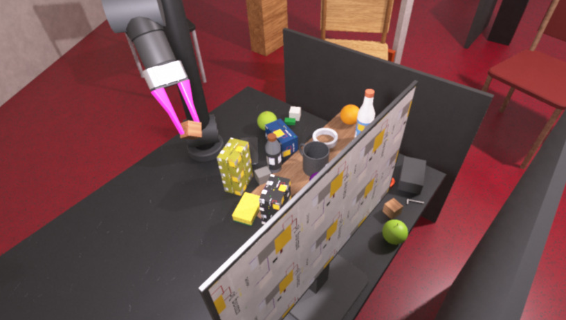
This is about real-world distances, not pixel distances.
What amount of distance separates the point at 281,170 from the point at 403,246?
0.851 metres

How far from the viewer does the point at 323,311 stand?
0.930 m

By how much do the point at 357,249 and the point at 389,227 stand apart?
0.114 m

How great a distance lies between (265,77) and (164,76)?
2086 mm

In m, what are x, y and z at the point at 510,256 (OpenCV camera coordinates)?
(0.375, 0.158, 0.591)

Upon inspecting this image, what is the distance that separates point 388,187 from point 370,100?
1.178 ft

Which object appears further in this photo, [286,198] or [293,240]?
[286,198]

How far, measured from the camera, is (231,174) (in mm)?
1156

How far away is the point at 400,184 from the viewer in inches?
46.93

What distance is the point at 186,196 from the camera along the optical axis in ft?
4.036

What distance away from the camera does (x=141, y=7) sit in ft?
2.585

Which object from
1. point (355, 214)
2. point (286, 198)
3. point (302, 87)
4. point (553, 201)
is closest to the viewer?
point (553, 201)

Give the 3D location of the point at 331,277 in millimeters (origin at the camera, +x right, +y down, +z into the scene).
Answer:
(134, 326, 994)

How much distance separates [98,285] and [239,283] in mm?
684

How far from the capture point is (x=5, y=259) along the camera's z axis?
3.562ft

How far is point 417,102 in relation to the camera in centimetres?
149.4

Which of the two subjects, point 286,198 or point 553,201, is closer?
point 553,201

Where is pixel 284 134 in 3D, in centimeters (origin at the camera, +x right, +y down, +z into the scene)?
(0.4, -9.5, 132.7)

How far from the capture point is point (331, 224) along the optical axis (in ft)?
2.475

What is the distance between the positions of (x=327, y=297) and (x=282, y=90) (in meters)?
2.002

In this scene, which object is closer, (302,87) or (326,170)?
(326,170)

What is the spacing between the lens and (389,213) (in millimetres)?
1126

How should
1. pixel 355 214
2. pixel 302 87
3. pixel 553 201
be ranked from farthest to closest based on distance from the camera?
pixel 302 87 → pixel 355 214 → pixel 553 201
